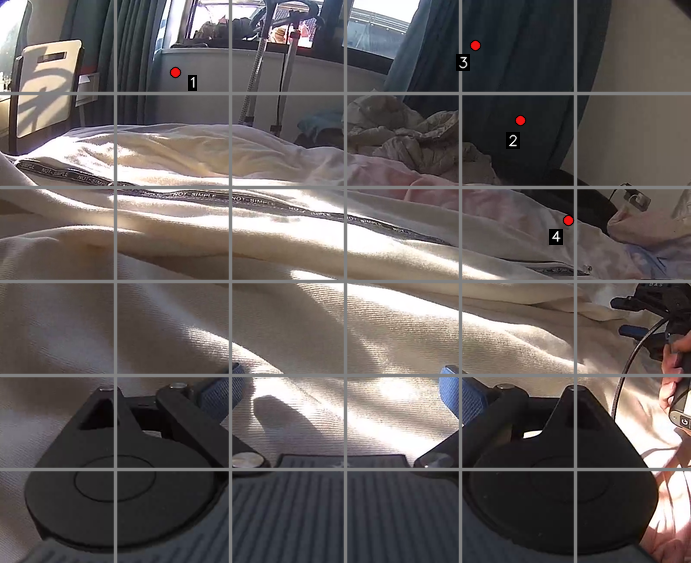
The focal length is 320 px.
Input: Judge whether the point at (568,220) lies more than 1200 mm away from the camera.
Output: no
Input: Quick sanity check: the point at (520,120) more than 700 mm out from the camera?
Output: yes
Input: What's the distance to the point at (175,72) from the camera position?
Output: 1203 mm
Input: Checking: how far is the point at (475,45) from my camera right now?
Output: 1184 mm
